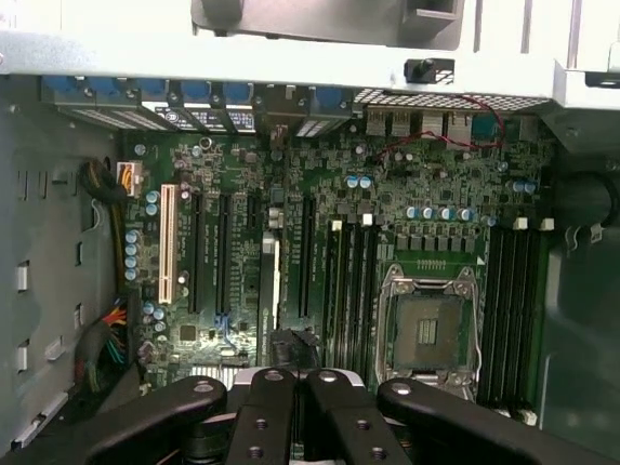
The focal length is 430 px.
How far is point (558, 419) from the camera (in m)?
0.310
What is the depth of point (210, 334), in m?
0.321
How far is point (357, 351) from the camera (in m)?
0.325
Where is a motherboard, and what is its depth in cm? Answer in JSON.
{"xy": [364, 238], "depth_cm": 31.7}
